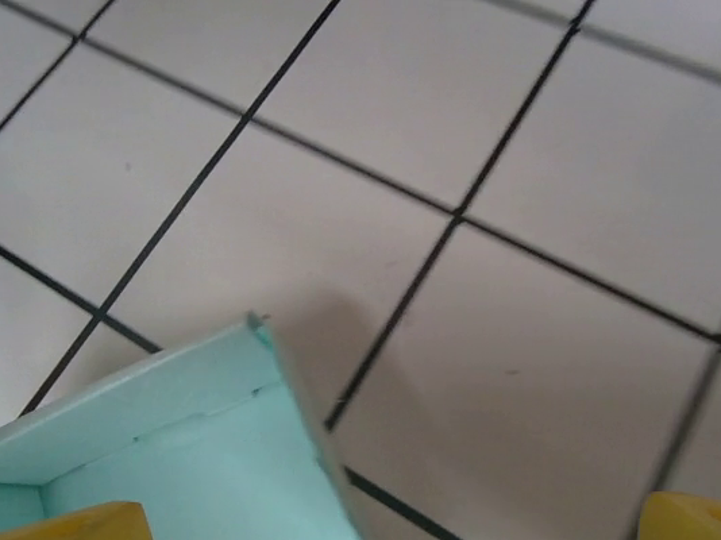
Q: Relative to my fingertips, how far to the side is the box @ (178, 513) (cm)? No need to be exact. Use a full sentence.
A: The lateral offset of the box @ (178, 513) from the gripper fingertips is 7 centimeters left.
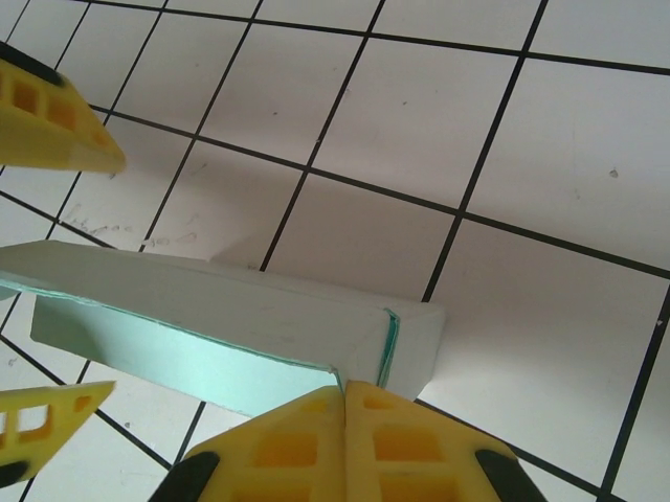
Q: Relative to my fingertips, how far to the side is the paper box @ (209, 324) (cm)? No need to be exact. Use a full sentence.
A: The lateral offset of the paper box @ (209, 324) from the gripper fingertips is 3 centimeters left.
